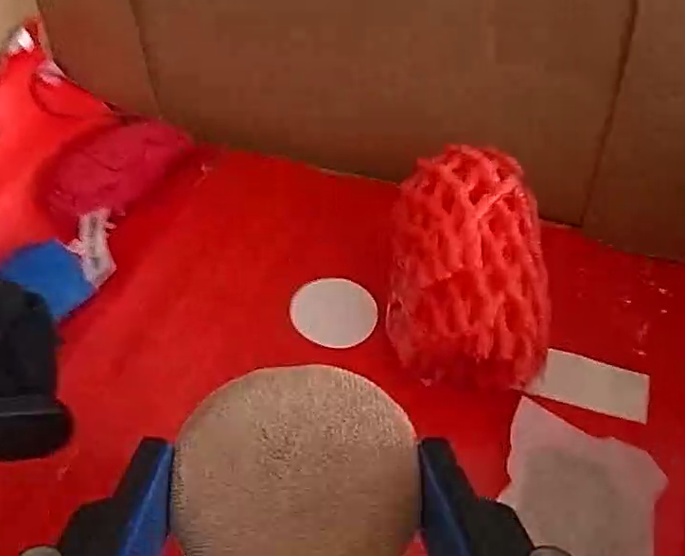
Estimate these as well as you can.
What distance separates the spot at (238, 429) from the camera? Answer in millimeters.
Close to 117 millimeters.

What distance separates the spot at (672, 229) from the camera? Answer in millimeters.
Close to 214 millimeters.

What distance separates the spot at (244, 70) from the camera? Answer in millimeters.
Close to 244 millimeters.

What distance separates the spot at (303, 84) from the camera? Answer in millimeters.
Close to 239 millimeters.

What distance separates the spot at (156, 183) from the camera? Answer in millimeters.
Close to 255 millimeters.

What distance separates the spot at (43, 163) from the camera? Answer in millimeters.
Close to 257 millimeters.

